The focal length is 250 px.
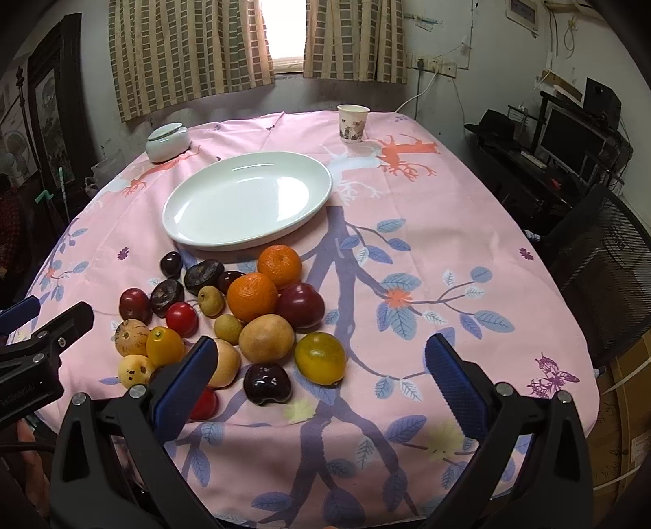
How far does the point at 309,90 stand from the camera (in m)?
1.01

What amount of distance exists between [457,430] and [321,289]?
0.596 ft

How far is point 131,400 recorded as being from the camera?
0.177ft

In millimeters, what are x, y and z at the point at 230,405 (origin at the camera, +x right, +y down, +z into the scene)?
(-73, 110, 167)

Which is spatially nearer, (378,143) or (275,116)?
(378,143)

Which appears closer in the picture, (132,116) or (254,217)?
(254,217)

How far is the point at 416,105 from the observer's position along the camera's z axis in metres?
1.03

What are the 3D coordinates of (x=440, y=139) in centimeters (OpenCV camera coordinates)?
(65.0, -69.8, 114.5)

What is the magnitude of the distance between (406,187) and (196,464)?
1.411ft

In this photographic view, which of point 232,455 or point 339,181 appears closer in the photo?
point 232,455

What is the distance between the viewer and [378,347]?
0.20m

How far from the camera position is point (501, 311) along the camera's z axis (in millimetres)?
209

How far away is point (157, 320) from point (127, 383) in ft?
0.28

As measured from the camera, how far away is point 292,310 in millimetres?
204

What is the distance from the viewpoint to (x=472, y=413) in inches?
2.40

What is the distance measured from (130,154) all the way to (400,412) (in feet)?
5.82

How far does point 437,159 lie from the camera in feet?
1.44
